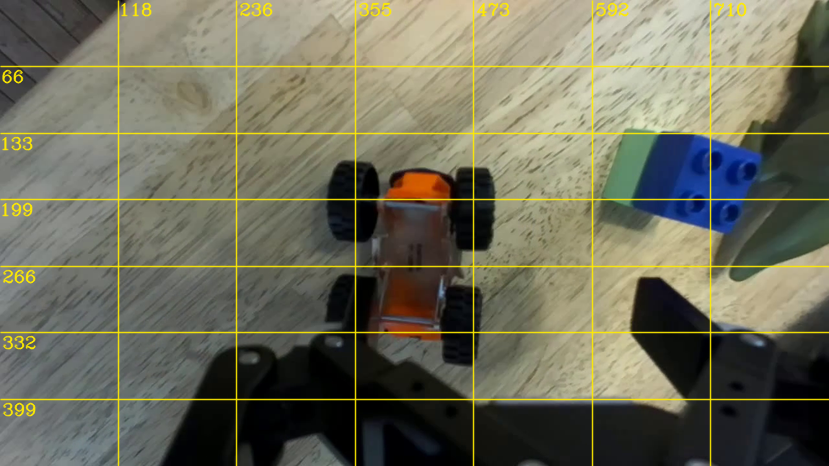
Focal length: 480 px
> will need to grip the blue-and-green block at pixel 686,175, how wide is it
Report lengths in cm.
3.1
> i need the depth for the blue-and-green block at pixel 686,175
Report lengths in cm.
17.2
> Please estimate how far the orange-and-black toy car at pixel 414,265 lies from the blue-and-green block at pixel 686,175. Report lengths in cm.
10.4
